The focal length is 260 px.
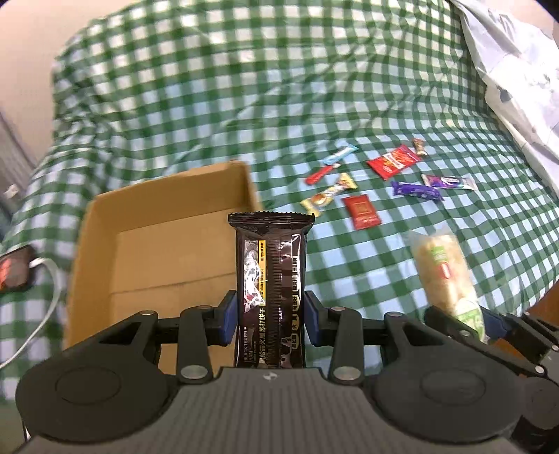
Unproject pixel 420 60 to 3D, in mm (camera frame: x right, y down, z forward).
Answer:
(441, -513, 549)

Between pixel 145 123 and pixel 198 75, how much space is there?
17.6 centimetres

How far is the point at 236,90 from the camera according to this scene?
1.821 ft

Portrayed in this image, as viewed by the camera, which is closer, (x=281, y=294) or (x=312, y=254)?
(x=281, y=294)

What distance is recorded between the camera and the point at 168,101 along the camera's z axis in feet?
1.767

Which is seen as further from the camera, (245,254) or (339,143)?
(339,143)

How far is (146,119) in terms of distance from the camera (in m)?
0.551

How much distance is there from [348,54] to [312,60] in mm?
97

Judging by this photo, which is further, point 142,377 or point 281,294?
point 281,294

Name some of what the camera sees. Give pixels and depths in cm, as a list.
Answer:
- cardboard box [168, 251]: 42.5 cm
- dark biscuit bar [271, 290]: 14.4 cm

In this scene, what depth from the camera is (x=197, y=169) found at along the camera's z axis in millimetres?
396

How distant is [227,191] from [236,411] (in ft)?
1.350

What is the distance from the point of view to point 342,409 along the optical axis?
0.151 ft

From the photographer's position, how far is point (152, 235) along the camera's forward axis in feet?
1.466

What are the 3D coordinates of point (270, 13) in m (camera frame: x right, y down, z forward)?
(-0.005, -0.517, 0.449)

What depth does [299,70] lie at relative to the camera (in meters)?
0.536

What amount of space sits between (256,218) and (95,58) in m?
0.647

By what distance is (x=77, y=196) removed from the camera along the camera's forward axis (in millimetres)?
406
